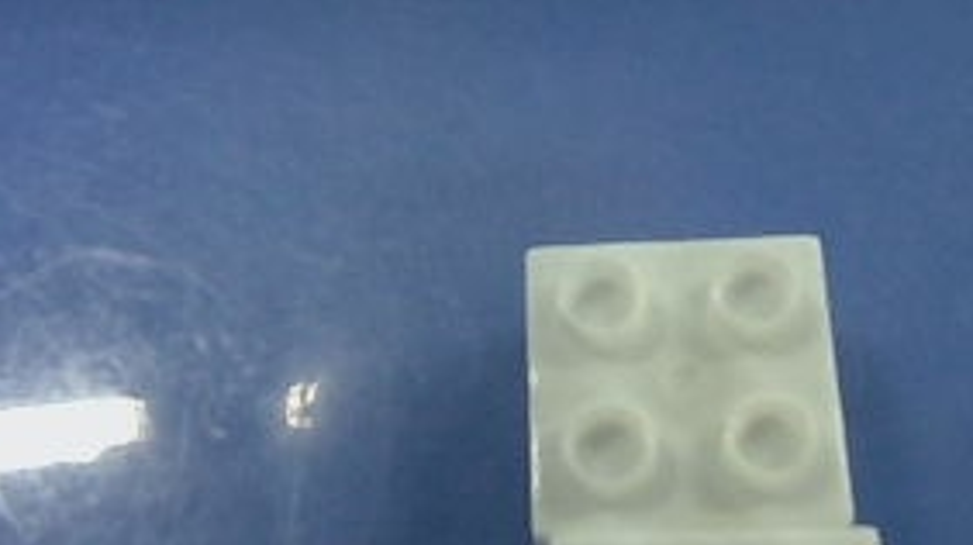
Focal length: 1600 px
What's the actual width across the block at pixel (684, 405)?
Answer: About 3.1cm, judging by the image.
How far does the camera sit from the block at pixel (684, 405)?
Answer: Looks like 16.4cm.
